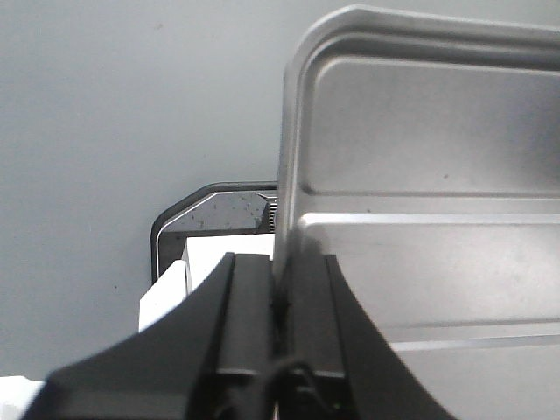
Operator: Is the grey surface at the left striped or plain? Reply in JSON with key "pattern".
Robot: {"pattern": "plain"}
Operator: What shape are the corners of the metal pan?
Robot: Rounded
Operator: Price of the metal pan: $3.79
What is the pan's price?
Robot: $3.79
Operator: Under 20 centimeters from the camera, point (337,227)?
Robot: Yep
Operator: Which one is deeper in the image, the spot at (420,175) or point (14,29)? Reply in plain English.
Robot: Of point (14,29) and the spot at (420,175), the more remote from the camera is point (14,29).
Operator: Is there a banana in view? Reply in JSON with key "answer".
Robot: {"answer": "no"}
